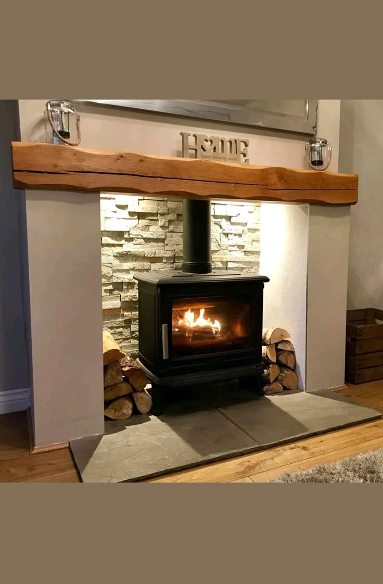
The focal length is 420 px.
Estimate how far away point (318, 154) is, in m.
2.889
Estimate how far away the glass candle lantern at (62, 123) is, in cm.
214.3
